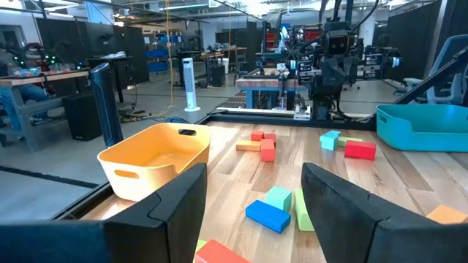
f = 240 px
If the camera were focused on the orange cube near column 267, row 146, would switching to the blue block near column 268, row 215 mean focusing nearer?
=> Yes
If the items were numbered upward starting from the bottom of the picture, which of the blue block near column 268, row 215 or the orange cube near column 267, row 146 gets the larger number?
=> The orange cube
